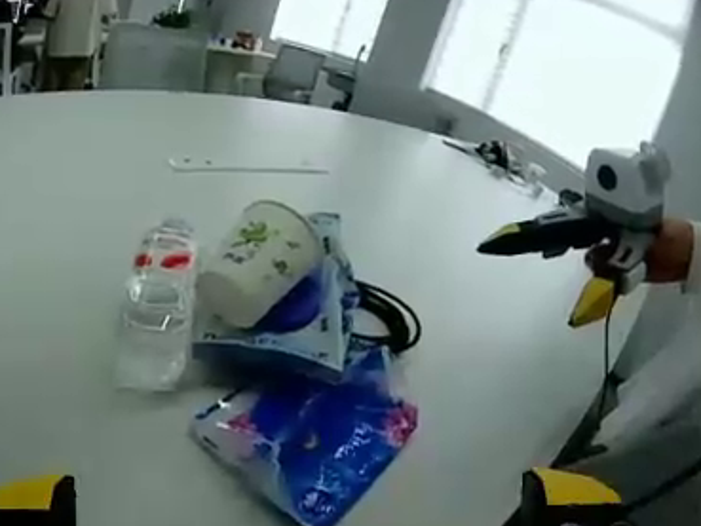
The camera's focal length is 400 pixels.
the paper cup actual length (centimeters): 10
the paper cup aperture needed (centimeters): 6
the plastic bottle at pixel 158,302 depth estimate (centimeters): 25
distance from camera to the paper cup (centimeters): 28
